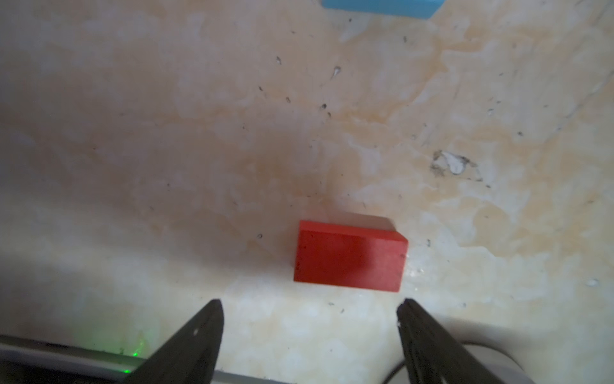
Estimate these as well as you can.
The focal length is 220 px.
Prompt: I need to center on the red block. Shift left or right?
A: right B: left
Response: A: right

Prompt: Forward distance along the approach axis, fingertips to the red block?
A: 2.7 centimeters B: 1.4 centimeters
Response: A: 2.7 centimeters

